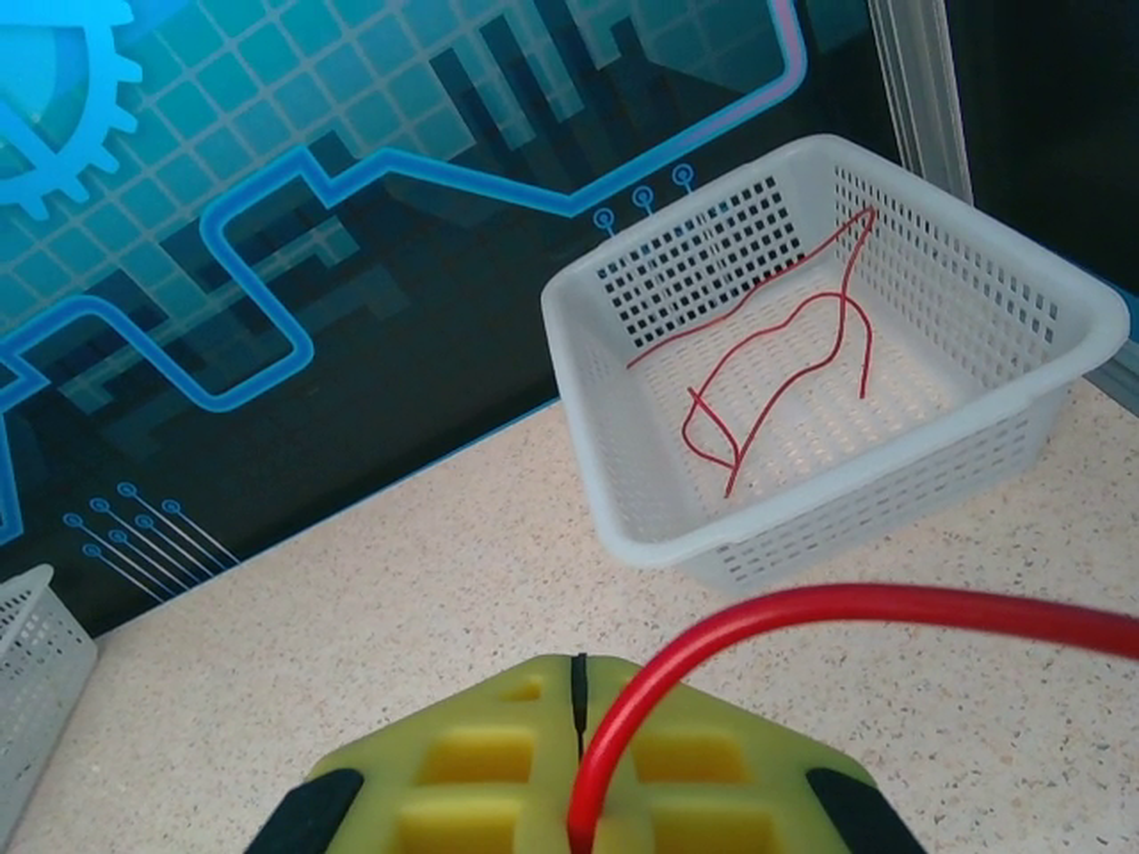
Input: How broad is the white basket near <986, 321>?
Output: 26 centimeters
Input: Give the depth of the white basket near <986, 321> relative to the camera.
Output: 40 centimeters
